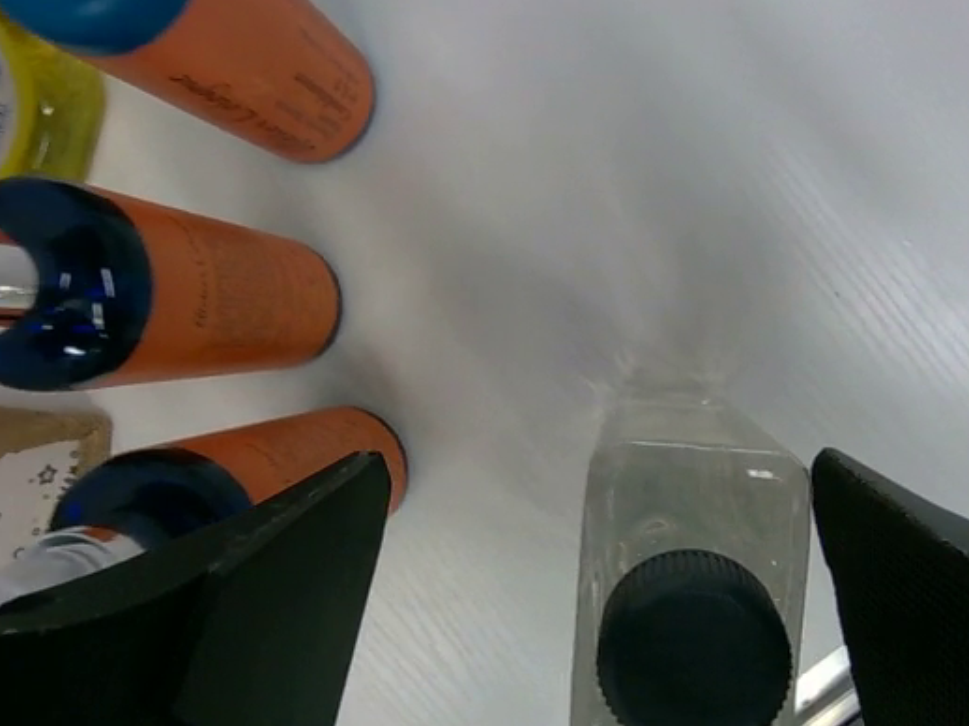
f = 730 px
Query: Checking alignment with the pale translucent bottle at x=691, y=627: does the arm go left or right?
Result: I'm going with right.
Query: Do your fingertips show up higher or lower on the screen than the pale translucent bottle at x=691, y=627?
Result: In the image, the fingertips appear higher than the pale translucent bottle at x=691, y=627.
